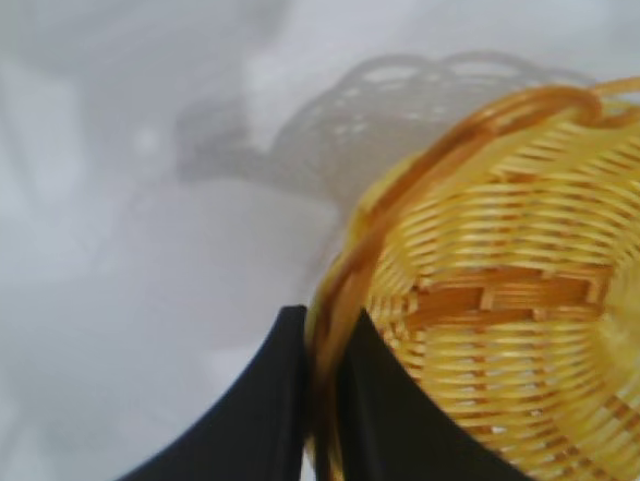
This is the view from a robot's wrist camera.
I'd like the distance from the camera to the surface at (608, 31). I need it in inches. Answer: approximately 7.3 inches
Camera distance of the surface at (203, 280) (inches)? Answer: approximately 7.8 inches
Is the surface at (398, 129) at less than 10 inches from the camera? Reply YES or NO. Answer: YES
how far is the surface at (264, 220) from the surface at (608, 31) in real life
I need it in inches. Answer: approximately 5.2 inches
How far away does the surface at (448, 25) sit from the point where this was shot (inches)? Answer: approximately 7.0 inches
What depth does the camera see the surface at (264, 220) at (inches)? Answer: approximately 7.6 inches
